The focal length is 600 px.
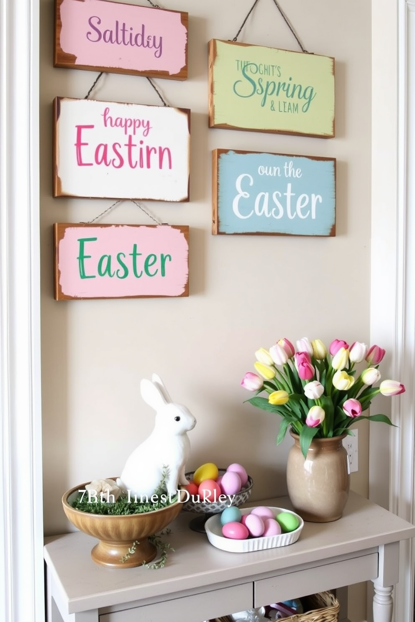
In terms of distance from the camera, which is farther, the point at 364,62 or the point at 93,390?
the point at 364,62

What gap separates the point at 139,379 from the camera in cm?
146

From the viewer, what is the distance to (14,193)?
1289mm

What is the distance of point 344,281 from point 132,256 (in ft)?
2.10

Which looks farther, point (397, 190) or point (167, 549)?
point (397, 190)

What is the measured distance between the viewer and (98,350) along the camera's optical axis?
142cm

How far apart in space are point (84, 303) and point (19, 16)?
2.06 ft

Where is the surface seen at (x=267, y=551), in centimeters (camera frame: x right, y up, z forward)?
(13, -52, 130)

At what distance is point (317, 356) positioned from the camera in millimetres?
1516

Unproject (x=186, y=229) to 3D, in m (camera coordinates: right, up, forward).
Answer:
(-0.05, 0.20, 1.46)

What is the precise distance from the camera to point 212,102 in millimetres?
1491

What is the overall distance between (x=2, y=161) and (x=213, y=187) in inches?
19.9

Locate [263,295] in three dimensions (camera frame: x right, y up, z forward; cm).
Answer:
(15, 4, 160)

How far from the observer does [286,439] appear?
5.47ft

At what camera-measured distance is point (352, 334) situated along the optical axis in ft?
5.68

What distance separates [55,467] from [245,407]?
1.66 ft

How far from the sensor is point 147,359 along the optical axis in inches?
57.8

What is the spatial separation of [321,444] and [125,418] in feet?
1.55

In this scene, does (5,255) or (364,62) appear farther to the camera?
(364,62)

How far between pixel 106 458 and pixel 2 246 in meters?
0.55

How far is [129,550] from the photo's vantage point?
4.02 feet
